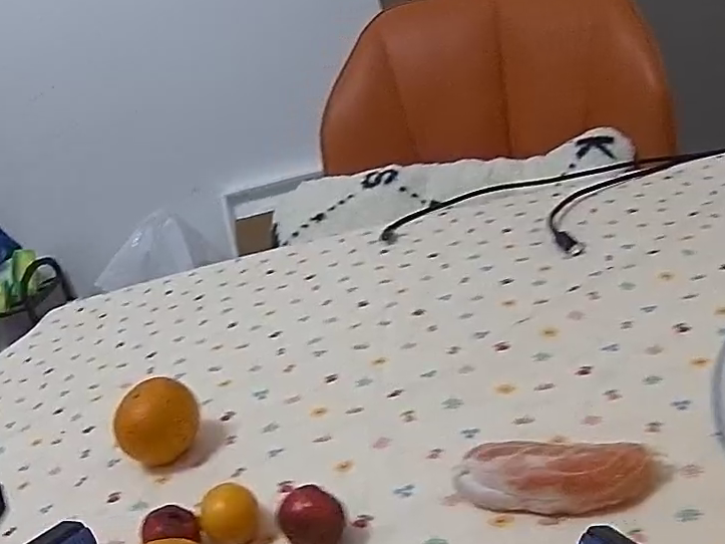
**Measure the width of the peeled pomelo segment at <497, 477> from the image. (in inches) Tell me briefly.**
To fit around the peeled pomelo segment at <497, 477>, the fingers should spread 1.0 inches.

**Depth estimate for the peeled pomelo segment at <497, 477>, please. (in inches) Tell me briefly.**
From the viewpoint of this photo, the peeled pomelo segment at <497, 477> is 10.1 inches away.

